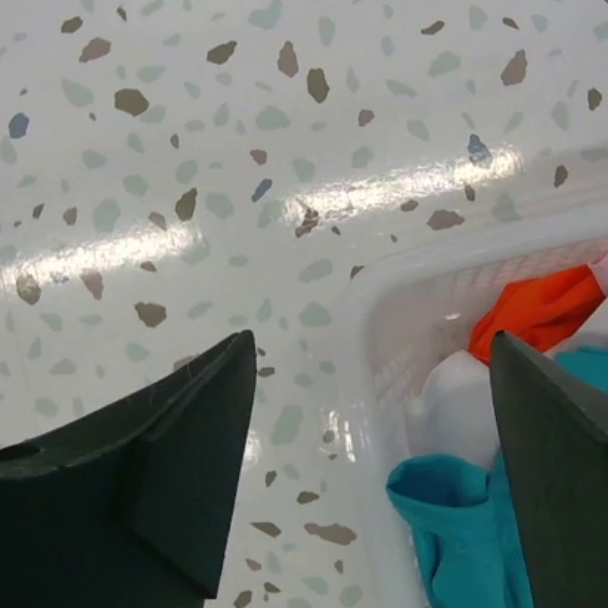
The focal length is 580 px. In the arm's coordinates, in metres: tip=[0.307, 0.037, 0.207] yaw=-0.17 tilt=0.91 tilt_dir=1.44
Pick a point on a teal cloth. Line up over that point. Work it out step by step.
Teal cloth: pixel (458, 511)
Spot straight below the gripper: (384, 326)
Error right in the picture ≈ 0.029 m
Error up in the picture ≈ -0.068 m
Picture right, in the arm's axes = (cos(yaw), sin(yaw)) = (cos(-0.17), sin(-0.17)) = (0.986, -0.169)
Picture up, in the arm's axes = (-sin(yaw), cos(yaw)) = (0.169, 0.986)
Move = error right × picture right + error up × picture up = 0.029 × (0.986, -0.169) + (-0.068) × (0.169, 0.986) = (0.017, -0.072) m
New position = tip + move = (0.307, 0.037) + (0.017, -0.072) = (0.324, -0.035) m
Distance to move = √(0.017² + (-0.072)²) = 0.074 m
Already lined up (within 0.02 m)? 0.074 ≥ 0.02, so no
